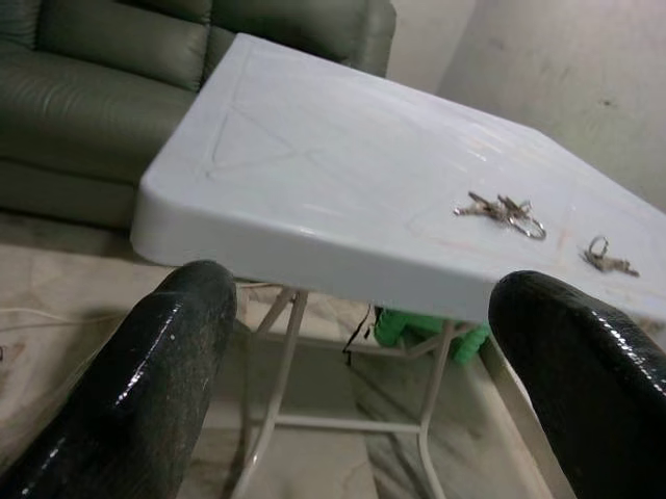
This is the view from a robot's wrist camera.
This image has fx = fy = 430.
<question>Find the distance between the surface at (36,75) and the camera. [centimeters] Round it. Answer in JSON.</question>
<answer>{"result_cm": 99}</answer>
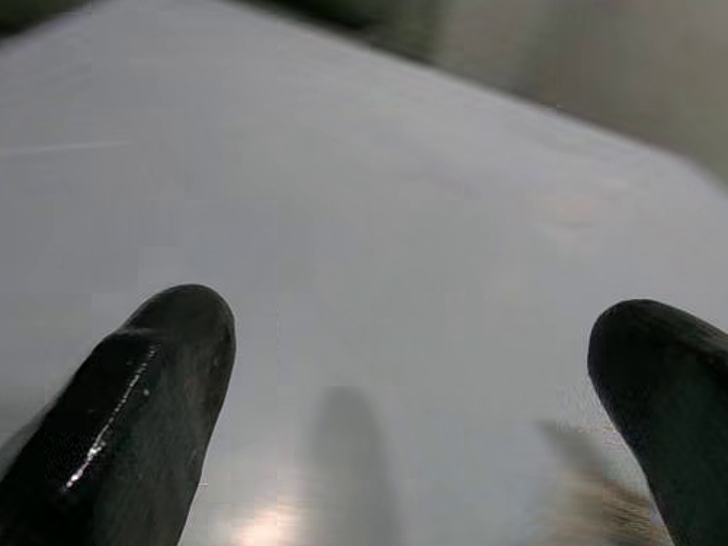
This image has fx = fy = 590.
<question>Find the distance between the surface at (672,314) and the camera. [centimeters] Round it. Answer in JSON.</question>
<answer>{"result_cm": 9}</answer>
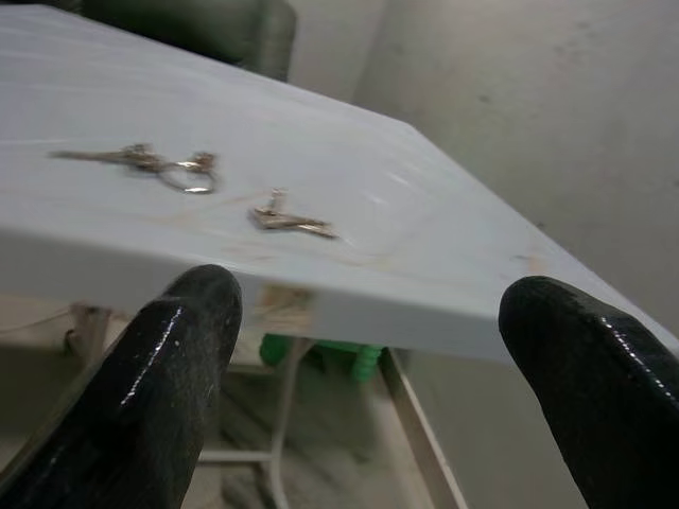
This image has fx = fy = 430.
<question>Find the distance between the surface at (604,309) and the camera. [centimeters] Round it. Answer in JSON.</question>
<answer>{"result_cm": 8}</answer>
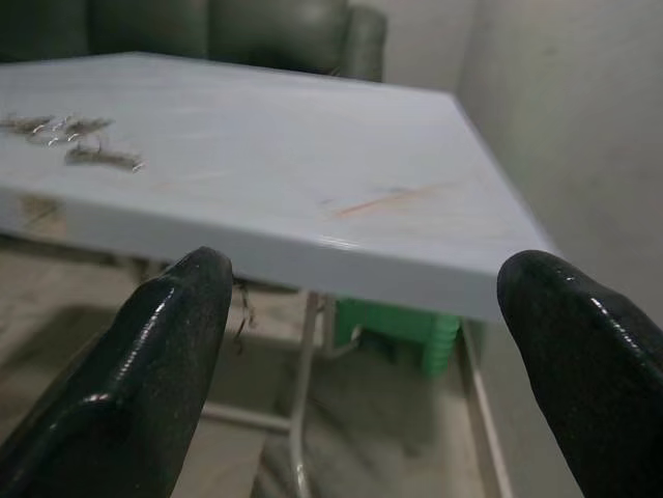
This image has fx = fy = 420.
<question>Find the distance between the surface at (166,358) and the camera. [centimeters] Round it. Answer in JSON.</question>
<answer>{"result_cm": 7}</answer>
